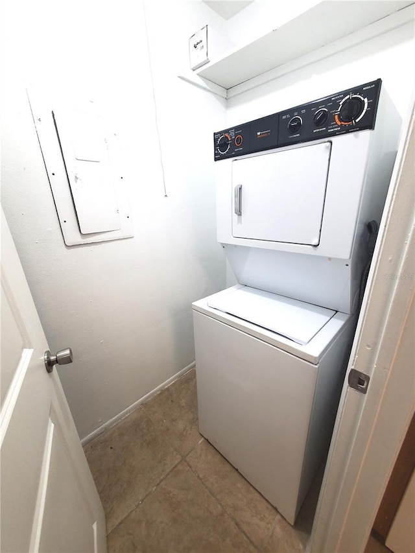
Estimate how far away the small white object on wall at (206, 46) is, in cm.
141.6
